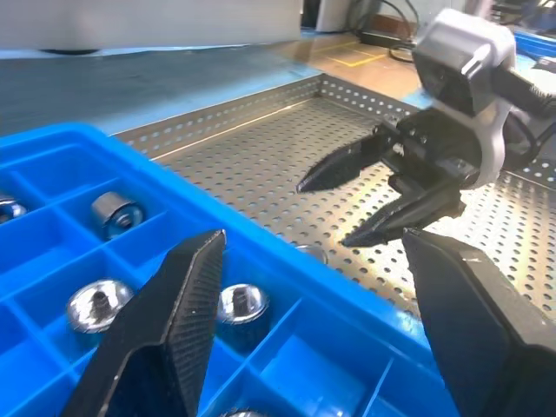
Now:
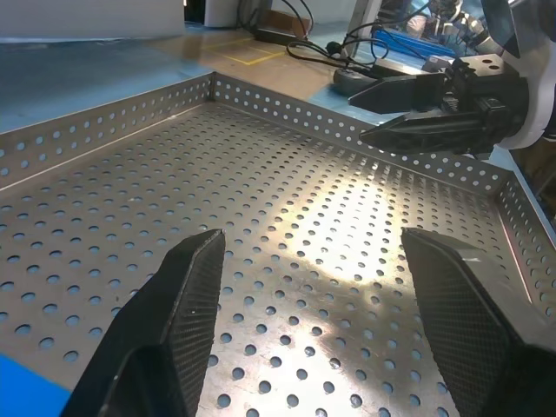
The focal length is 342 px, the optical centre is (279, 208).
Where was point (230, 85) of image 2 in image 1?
[335, 84]
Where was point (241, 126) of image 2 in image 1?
[340, 117]
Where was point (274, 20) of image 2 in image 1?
[380, 24]
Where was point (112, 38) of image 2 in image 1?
[243, 44]
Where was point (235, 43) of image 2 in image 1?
[342, 46]
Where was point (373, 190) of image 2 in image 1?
hidden
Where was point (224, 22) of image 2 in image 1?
[334, 27]
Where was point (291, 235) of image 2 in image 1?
[369, 196]
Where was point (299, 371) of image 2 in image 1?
[362, 268]
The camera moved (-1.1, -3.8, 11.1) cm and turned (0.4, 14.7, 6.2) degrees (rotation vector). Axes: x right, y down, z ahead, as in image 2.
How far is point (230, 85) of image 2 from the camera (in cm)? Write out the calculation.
Same point in image 1: (335, 84)
Lens distortion: small
Without the rotation = (335, 84) rotated by (-0.4, -14.7, -6.2) degrees = (233, 87)
Parallax in x = 233 - 230 = 3 px, too small to triangulate
Depth by eye: about 46.8 cm
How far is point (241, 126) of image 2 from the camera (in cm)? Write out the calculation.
Same point in image 1: (340, 117)
Lens distortion: small
Without the rotation = (340, 117) rotated by (-0.4, -14.7, -6.2) degrees = (242, 119)
Parallax in y = 119 - 126 = -7 px, too small to triangulate
Depth by eye: about 42.9 cm
